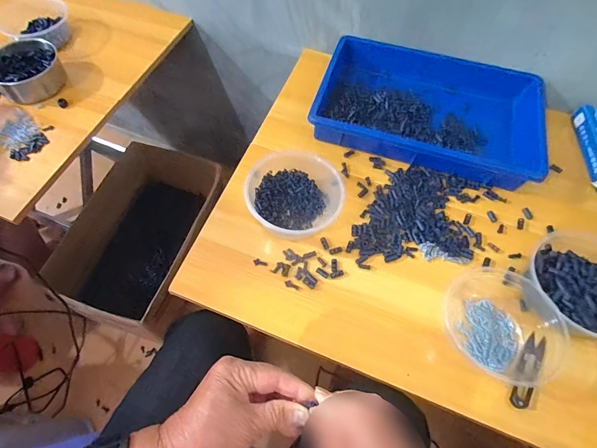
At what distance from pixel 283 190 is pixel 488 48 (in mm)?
461

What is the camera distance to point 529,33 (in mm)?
646

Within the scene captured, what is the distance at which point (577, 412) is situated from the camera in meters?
0.469

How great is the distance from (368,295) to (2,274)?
43.03 inches

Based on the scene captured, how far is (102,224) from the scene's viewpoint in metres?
0.960

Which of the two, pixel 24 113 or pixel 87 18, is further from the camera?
pixel 87 18

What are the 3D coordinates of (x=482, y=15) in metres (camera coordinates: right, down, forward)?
(0.308, -0.354, 0.642)

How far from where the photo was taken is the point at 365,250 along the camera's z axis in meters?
0.538

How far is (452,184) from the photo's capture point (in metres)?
0.622

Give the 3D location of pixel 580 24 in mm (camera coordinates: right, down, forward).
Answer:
(447, -320, 627)

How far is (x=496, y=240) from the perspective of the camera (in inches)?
22.61

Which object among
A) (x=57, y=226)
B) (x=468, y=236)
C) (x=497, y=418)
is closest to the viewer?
(x=497, y=418)

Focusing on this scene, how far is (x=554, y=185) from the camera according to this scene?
0.647 meters

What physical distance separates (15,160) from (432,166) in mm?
746

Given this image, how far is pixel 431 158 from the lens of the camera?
2.080 feet

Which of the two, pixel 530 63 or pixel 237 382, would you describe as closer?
pixel 237 382

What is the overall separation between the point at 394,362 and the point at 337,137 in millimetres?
364

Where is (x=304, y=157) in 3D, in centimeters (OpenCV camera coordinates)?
(0.7, -10.8, 57.6)

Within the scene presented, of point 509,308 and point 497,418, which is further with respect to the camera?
point 509,308

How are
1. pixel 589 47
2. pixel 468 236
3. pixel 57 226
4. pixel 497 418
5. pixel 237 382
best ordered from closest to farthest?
pixel 237 382, pixel 497 418, pixel 468 236, pixel 589 47, pixel 57 226

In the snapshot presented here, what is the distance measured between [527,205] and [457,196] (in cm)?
10.7

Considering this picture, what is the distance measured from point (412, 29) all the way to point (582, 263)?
482 mm

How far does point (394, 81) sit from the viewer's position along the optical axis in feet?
2.356
